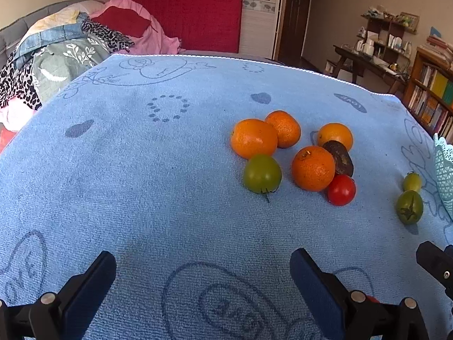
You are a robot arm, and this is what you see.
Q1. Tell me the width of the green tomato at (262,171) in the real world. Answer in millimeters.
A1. 29 mm

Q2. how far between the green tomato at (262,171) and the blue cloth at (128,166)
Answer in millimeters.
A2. 107 mm

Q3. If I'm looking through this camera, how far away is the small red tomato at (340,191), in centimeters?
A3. 14.8 cm

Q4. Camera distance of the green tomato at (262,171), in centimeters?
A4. 15.0 cm

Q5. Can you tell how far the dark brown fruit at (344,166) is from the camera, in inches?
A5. 6.6 in

